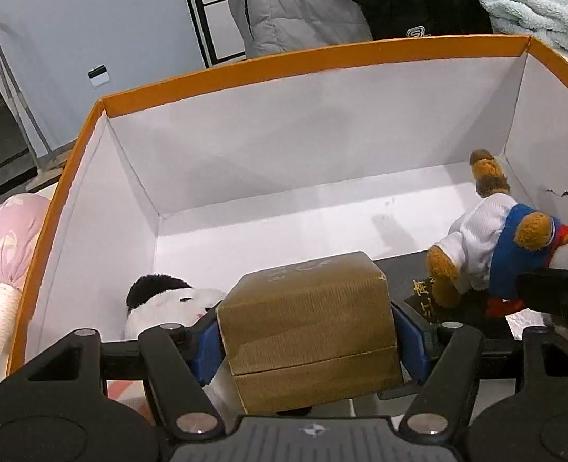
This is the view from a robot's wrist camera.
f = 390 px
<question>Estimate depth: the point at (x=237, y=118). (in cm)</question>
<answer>24.3</answer>
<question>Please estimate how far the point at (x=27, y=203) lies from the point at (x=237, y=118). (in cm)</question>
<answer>16.6</answer>
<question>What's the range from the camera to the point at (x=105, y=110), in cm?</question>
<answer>22.6</answer>
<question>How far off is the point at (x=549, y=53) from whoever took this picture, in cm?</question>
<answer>19.1</answer>
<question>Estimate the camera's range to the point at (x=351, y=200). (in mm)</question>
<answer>288</answer>
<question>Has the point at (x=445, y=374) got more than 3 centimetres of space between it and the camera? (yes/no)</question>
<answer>yes</answer>
